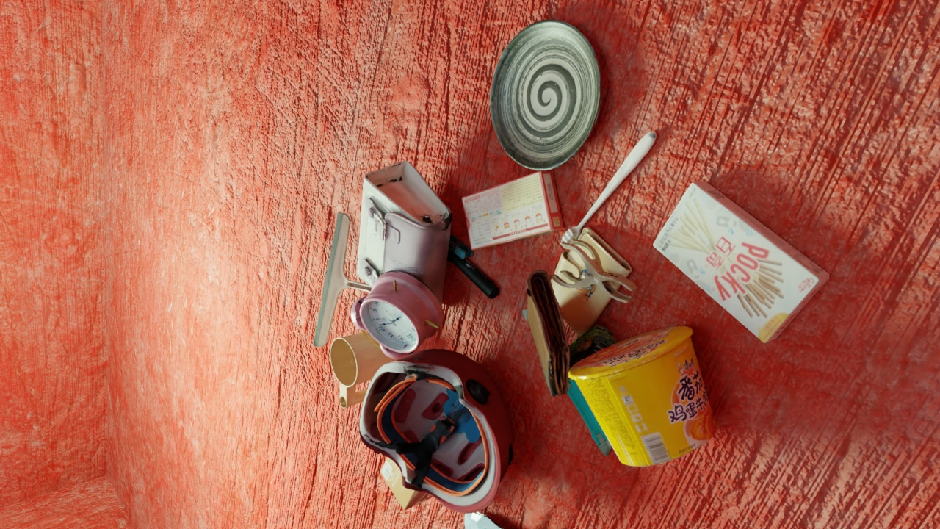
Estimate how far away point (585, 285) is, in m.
0.813
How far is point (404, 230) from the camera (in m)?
0.953
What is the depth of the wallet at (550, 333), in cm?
79.7
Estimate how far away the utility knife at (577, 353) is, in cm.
87.5
